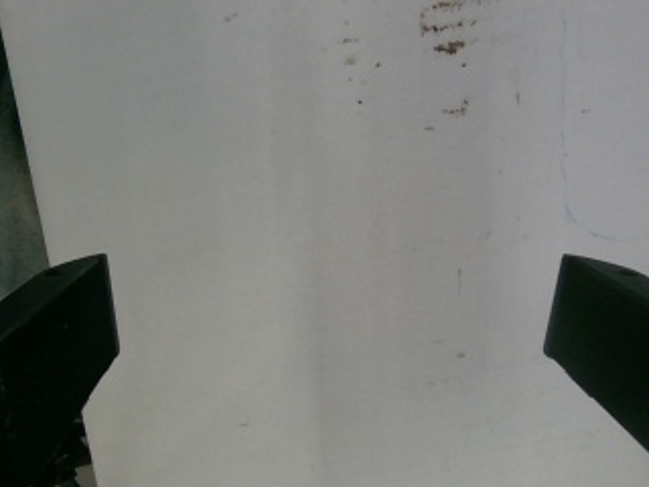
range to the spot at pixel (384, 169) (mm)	249
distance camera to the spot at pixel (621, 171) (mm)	263
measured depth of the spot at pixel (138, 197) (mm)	237
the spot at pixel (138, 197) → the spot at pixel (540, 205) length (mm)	227
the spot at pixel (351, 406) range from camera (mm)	272
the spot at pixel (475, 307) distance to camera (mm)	269
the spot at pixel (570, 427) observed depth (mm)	289
